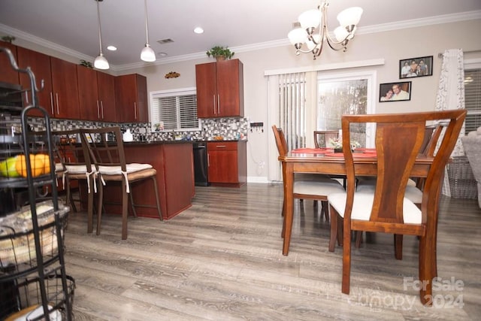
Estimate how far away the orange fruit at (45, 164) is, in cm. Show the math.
Opposite edges: (42, 153), (42, 174)
True span ≈ 7.4 cm
Span in pixels = 174 - 153 = 21 px
Focal length ≈ 220 px
Depth = focal length · true span / span in pixels = 220 · 7.4 / 21 = 77.5 cm
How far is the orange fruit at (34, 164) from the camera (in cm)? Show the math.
Opposite edges: (15, 167), (45, 167)
True span ≈ 10.2 cm
Span in pixels = 45 - 15 = 30 px
Depth = focal length · true span / span in pixels = 220 · 10.2 / 30 = 74.8 cm
